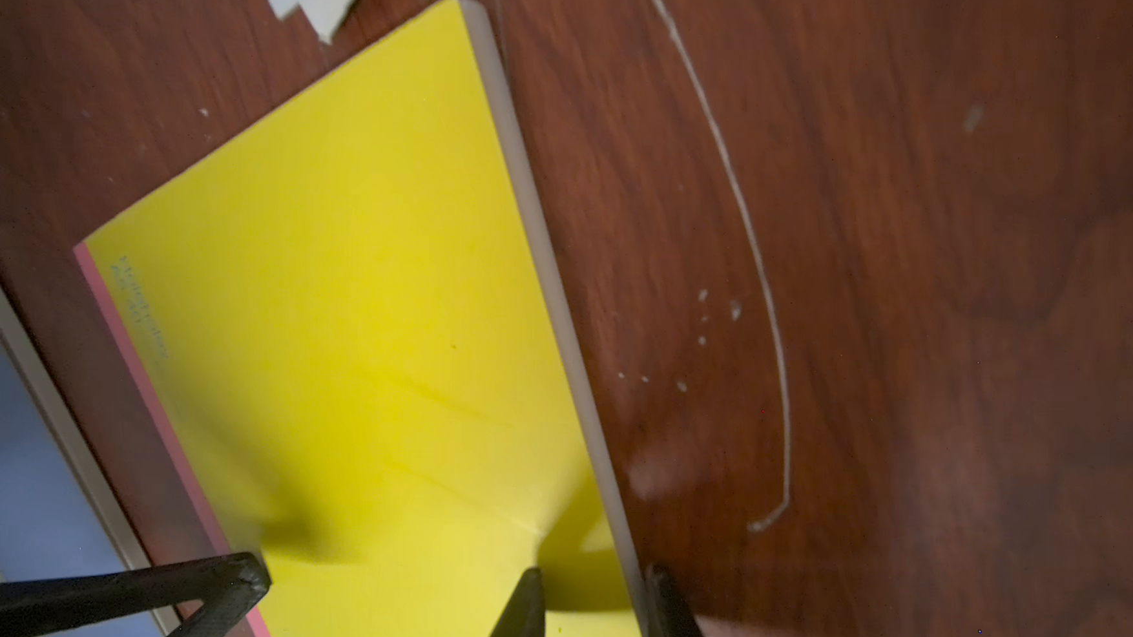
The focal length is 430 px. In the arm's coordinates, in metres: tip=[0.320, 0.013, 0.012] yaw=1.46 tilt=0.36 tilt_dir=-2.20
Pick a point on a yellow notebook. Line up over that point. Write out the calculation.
Yellow notebook: pixel (329, 291)
Spot straight below the gripper: (607, 598)
Offset right in the image ≈ -0.065 m
Offset up in the image ≈ 0.059 m
Image right, in the arm's axes = (cos(yaw), sin(yaw)) = (cos(1.46), sin(1.46)) = (0.111, 0.994)
Image up, in the arm's axes = (-sin(yaw), cos(yaw)) = (-0.994, 0.111)
Move = offset right · image right + offset up · image up = -0.065 · (0.111, 0.994) + 0.059 · (-0.994, 0.111) = (-0.066, -0.058) m
New position = tip + move = (0.320, 0.013) + (-0.066, -0.058) = (0.254, -0.045) m
Distance to move = √((-0.066)² + (-0.058)²) = 0.088 m
Lined up to begin with (within 0.02 m)? 0.088 ≥ 0.02, so no
